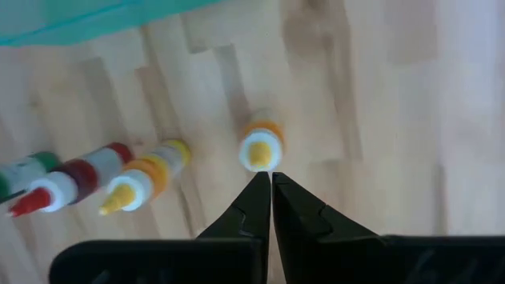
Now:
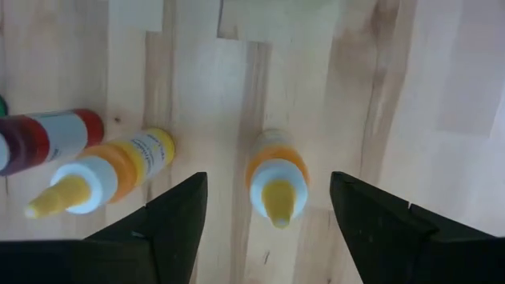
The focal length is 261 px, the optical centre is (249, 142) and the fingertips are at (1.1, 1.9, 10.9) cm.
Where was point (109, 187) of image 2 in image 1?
[147, 187]
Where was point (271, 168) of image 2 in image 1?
[250, 136]
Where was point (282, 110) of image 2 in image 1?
[261, 93]
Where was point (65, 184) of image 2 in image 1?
[118, 190]
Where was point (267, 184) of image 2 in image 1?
[248, 147]
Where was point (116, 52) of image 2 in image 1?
[120, 92]
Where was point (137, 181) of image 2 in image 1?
[165, 180]
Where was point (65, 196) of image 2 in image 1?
[120, 198]
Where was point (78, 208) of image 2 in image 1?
[128, 207]
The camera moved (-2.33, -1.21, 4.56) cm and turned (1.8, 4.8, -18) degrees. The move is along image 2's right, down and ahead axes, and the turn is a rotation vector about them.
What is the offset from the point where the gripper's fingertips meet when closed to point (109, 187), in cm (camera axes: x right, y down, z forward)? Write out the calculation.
In image 1: (147, 187)
Lens distortion: small
Without the rotation = (147, 187) rotated by (-1.8, -4.8, 18) degrees = (110, 159)
Shift in y = 159 - 187 = -28 px
Pixels from centre = 159 - 142 = 17 px
Depth = (focal length * move down - pixels from centre * move ahead) / shift = (261 * (-1.21) - 17 * 4.56) / (-28) = (-315.81 - 77.52) / (-28) = -393.33 / (-28) = 14.0 cm
Right of the camera = (x - centre x) * depth / focal length = (109 - 249) * 14.0 / 261 = -7.5 cm
Down from the camera = (y - centre y) * depth / focal length = (187 - 142) * 14.0 / 261 = 2.4 cm
Offset = (right, down, depth) - fingertips = (-7.5, 2.4, 14.0) - (1.1, 1.9, 10.9) = (-8.6, 0.5, 3.1) cm
If I closed now, would that point be between the fingertips? no
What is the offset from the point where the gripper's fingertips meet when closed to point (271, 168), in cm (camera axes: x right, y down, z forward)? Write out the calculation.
In image 1: (250, 136)
Lens distortion: small
Without the rotation = (250, 136) rotated by (-1.8, -4.8, 18) degrees = (229, 141)
Shift in x = 229 - 271 = -42 px
Pixels from centre = 229 - 249 = -20 px
Depth = (focal length * move right - pixels from centre * move ahead) / shift = (261 * (-2.33) - (-20) * 4.56) / (-42) = (-608.13 - (-91.2)) / (-42) = -516.93 / (-42) = 12.3 cm
Right of the camera = (x - centre x) * depth / focal length = (271 - 249) * 12.3 / 261 = 1.0 cm
Down from the camera = (y - centre y) * depth / focal length = (168 - 142) * 12.3 / 261 = 1.2 cm
Offset = (right, down, depth) - fingertips = (1.0, 1.2, 12.3) - (1.1, 1.9, 10.9) = (-0.1, -0.7, 1.4) cm
If I closed now, would that point be between the fingertips? no
